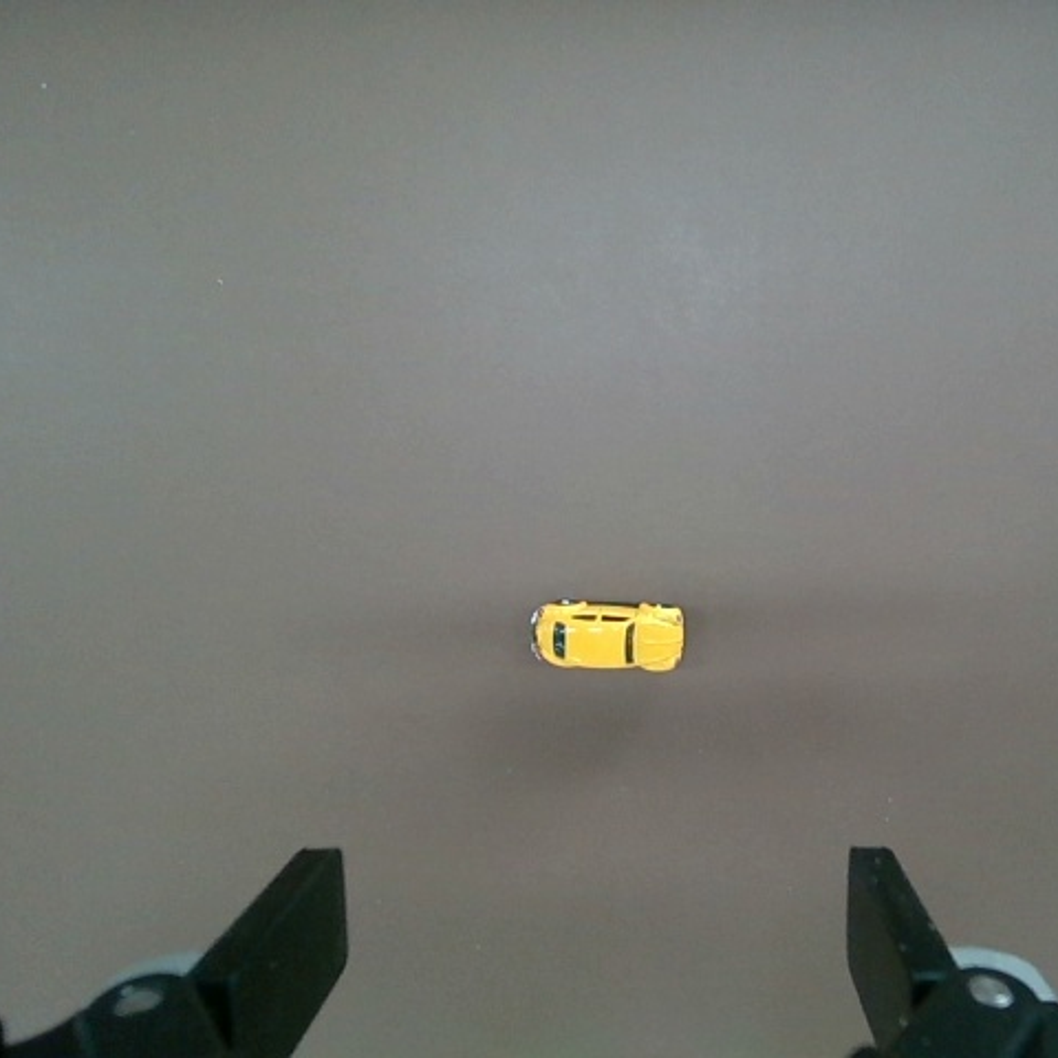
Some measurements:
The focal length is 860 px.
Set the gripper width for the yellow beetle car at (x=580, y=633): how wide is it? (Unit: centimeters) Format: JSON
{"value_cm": 4.3}
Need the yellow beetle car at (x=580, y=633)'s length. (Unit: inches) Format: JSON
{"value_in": 4.3}
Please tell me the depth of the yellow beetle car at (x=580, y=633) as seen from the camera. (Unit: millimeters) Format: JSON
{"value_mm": 596}
